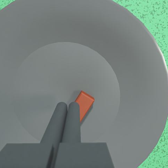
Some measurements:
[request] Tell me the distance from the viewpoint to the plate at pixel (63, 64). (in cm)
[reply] 18.5
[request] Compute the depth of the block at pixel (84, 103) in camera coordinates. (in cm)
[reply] 17.6
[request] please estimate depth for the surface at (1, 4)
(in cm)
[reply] 17.8
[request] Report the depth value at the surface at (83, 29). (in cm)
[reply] 17.4
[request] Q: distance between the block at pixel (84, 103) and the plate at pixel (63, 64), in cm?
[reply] 5.5
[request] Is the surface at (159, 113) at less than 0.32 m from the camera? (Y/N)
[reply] Y
